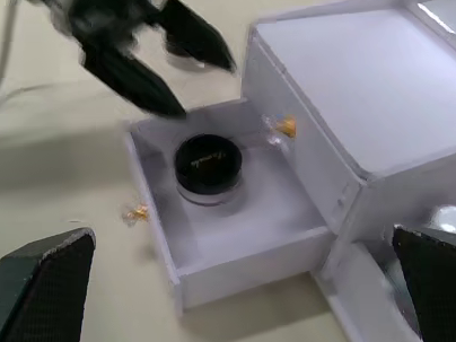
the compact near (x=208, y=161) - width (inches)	1.9
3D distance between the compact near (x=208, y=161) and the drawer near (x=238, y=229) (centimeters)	5.8
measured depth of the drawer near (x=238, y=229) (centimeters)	34.5
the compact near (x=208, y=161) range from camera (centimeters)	33.3
